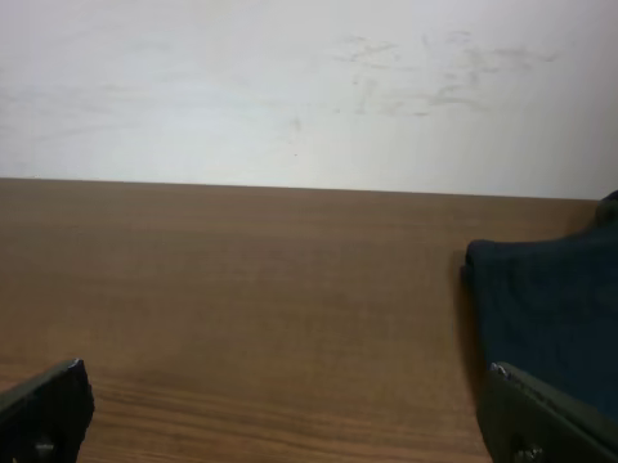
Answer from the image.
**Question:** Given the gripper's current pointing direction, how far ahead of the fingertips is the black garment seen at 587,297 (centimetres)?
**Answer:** 23.4

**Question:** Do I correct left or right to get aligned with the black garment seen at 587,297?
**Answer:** right

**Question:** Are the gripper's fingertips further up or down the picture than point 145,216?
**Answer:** down

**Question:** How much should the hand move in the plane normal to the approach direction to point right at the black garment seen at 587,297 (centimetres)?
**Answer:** right: 26.3 / down: 13.2

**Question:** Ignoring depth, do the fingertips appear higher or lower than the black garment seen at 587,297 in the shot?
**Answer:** lower

